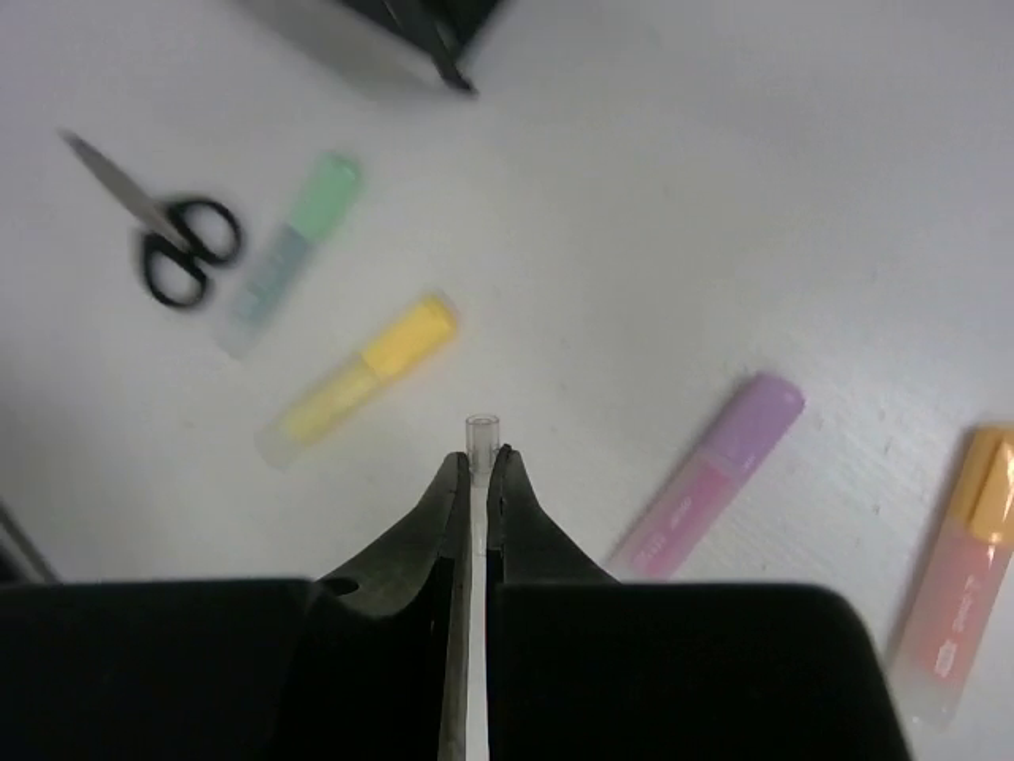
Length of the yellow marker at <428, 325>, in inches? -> 4.8 inches
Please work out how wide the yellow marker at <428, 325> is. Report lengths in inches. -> 0.8 inches
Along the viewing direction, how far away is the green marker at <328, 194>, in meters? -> 0.322 meters
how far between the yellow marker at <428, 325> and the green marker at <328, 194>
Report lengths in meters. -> 0.093 meters
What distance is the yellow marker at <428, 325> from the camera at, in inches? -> 11.7 inches
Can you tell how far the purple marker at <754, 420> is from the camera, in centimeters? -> 26.6 centimeters
